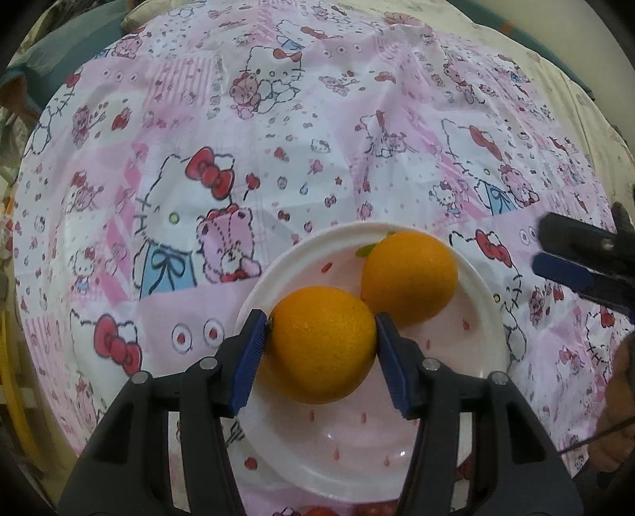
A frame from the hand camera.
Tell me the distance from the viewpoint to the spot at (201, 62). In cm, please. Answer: 22.7 centimetres
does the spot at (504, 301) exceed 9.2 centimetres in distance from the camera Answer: yes
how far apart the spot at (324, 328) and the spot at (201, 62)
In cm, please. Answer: 35.8 centimetres
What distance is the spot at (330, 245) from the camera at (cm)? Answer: 16.8 centimetres
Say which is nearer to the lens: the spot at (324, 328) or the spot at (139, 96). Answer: the spot at (324, 328)
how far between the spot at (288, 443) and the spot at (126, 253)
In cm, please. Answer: 17.7 centimetres
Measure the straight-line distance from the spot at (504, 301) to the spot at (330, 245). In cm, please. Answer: 16.4 centimetres
